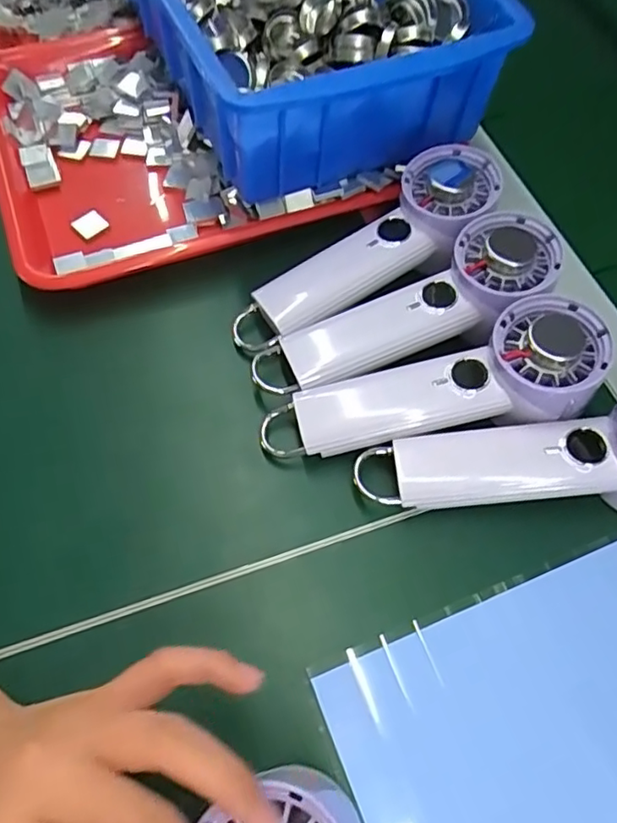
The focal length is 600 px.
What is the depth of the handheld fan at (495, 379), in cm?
34.3
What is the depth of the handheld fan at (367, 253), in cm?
38.8
